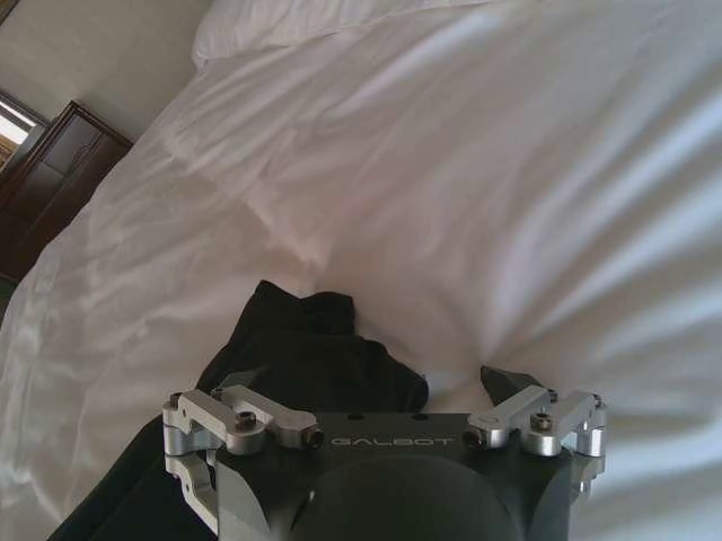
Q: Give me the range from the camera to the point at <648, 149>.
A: 18.7 cm or so.
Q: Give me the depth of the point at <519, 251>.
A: Roughly 20.7 cm from the viewpoint.
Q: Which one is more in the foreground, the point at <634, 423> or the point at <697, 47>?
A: Pretty sure it's the point at <634, 423>.
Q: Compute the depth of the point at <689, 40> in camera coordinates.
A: The camera is 19.7 cm from the point at <689, 40>.
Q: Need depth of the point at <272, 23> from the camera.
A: Roughly 81.6 cm.
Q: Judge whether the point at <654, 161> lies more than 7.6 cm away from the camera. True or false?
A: True
